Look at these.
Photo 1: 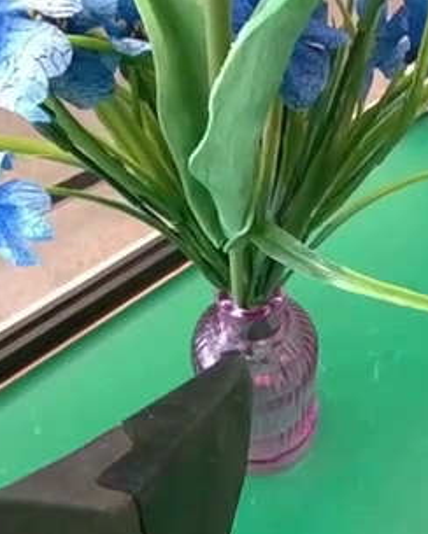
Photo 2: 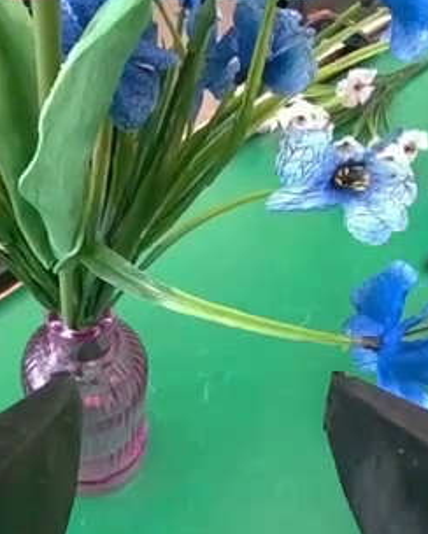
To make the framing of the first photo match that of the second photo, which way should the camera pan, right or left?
right
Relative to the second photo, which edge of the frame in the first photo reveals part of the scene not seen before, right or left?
left
